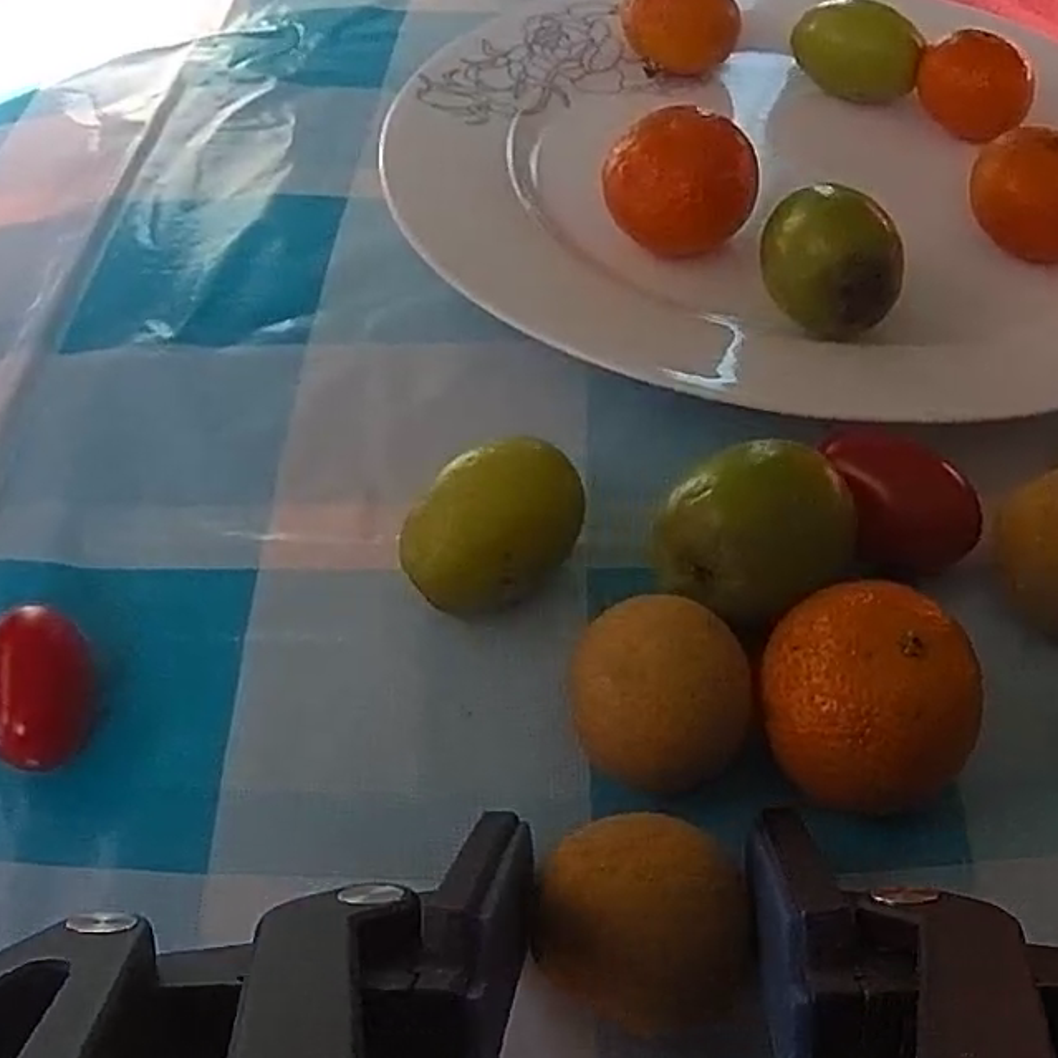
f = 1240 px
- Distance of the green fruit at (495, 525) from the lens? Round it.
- Approximately 19 centimeters.
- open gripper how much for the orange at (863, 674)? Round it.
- Approximately 3 centimeters.
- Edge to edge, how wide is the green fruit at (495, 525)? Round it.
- Approximately 3 centimeters.
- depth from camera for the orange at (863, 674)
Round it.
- Approximately 16 centimeters.
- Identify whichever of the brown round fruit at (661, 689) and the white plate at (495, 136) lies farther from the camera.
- The white plate.
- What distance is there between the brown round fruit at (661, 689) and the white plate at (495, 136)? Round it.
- Approximately 17 centimeters.
